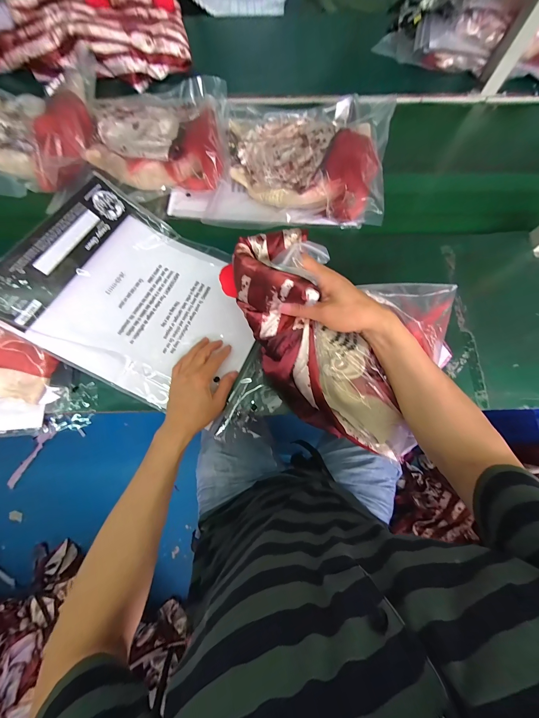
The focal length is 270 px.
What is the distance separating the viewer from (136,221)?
0.512 metres

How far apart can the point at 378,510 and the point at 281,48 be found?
4.575 feet

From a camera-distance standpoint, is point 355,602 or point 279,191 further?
point 279,191

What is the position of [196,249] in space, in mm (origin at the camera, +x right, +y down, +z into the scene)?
(-142, -212, 530)

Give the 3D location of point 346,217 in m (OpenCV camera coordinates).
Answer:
(0.138, -0.254, 0.491)

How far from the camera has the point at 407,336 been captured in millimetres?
352

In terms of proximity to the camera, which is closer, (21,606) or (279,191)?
(279,191)

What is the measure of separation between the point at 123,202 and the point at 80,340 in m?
0.268

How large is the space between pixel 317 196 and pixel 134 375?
1.484ft

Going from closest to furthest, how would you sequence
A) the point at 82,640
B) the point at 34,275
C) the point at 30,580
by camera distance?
1. the point at 82,640
2. the point at 34,275
3. the point at 30,580

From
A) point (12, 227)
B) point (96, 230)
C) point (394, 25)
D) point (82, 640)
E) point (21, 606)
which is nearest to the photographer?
point (82, 640)

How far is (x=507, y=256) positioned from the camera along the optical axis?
53.4 centimetres

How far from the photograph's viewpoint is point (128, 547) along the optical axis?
0.305 m

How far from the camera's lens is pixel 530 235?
1.784 ft

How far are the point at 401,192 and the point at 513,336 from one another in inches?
17.60

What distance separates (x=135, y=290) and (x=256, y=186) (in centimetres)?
32.3

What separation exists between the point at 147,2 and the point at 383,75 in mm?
629

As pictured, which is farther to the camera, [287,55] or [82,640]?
[287,55]

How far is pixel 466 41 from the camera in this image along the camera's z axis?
64.3 centimetres

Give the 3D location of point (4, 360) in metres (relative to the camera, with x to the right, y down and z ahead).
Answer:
(-0.403, 0.003, 0.416)

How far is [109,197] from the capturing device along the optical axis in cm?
48.8

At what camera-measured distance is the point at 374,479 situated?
0.555 m

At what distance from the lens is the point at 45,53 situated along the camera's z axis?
0.634 m
